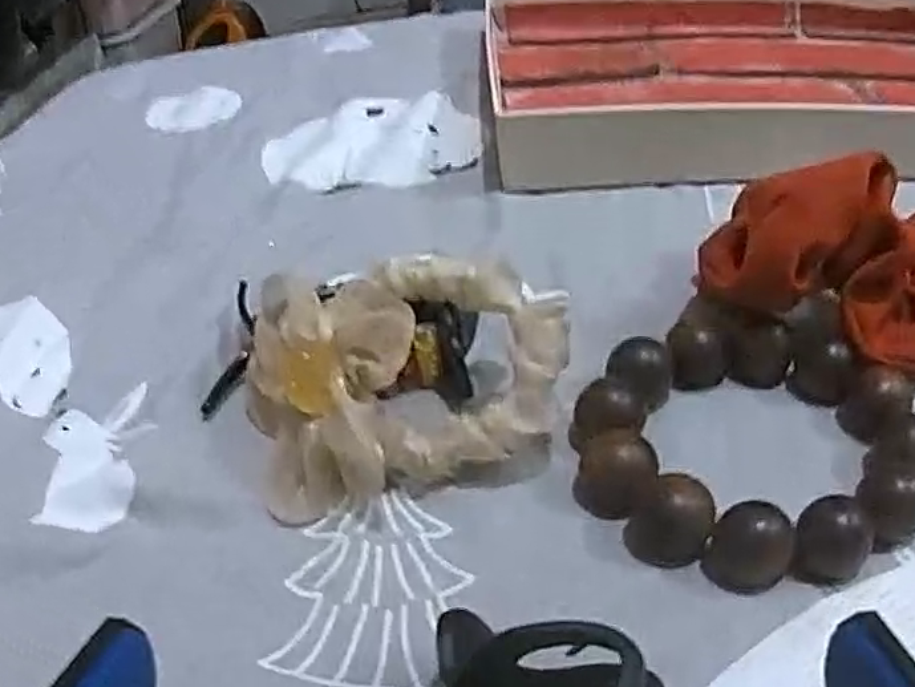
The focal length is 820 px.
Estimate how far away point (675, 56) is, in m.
0.457
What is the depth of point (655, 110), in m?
0.306
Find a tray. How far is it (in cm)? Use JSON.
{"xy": [619, 80], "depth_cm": 42.7}
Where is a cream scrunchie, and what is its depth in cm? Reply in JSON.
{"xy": [324, 362], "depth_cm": 20.0}
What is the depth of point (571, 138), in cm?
31.4
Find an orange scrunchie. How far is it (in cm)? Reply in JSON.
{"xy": [812, 229], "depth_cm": 20.4}
